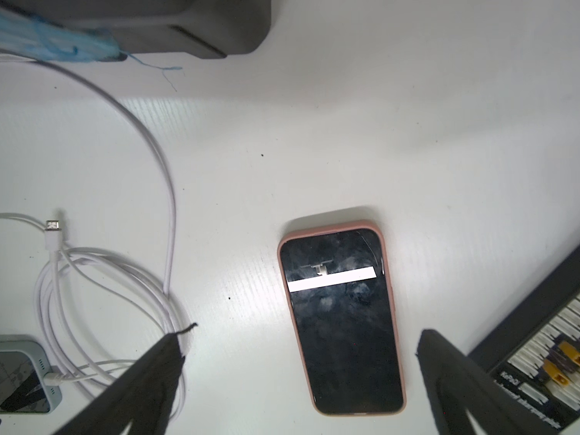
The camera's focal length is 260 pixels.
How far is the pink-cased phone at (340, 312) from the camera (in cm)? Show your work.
Actual size ≈ 15.0 cm
Opposite edges: (327, 226), (357, 415)
Size in the image = √((357 - 327)² + (415 - 226)²) = 191 px
Distance from the camera = focal length × actual size / size in the image = 260 × 15.0 / 191 = 20.4 cm
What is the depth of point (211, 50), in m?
0.142
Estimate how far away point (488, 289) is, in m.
0.181
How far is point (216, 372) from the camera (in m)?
0.227
